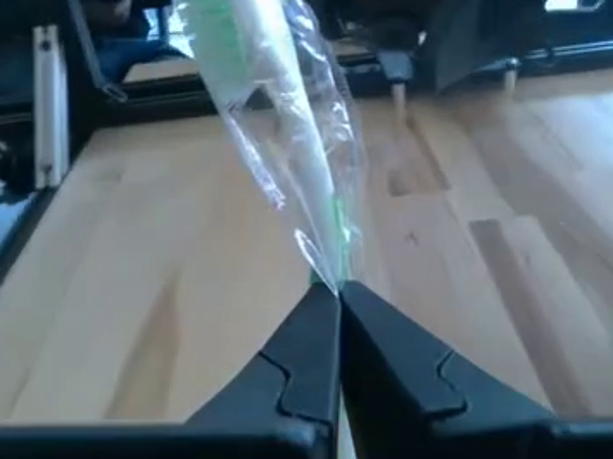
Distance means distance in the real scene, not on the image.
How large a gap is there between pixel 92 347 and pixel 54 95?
0.272 metres

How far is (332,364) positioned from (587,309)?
0.898ft

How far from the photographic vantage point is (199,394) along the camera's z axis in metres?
0.283

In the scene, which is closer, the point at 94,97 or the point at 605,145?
the point at 605,145

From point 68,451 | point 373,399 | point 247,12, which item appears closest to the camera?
point 68,451

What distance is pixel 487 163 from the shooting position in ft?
1.403

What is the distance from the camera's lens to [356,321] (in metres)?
0.086

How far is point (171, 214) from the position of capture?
0.418m

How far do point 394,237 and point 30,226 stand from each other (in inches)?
10.87

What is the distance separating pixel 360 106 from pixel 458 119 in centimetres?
9.4

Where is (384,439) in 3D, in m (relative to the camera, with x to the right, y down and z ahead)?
(0.010, 0.027, 0.074)

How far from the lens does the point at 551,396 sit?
262mm

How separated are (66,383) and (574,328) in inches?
10.53

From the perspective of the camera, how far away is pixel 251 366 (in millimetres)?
70

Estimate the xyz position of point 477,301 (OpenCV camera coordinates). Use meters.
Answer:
(0.094, 0.039, 0.315)

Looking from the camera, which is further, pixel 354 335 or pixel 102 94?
pixel 102 94

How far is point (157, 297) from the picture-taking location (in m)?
0.345

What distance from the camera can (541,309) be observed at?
1.001 ft

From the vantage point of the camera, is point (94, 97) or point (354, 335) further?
point (94, 97)

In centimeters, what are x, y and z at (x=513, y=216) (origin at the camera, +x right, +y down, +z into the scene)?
(13.6, -0.9, 37.2)

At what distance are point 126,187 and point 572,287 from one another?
33.6cm

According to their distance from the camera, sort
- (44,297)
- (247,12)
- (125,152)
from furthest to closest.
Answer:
1. (125,152)
2. (44,297)
3. (247,12)

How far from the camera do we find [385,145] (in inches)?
18.24
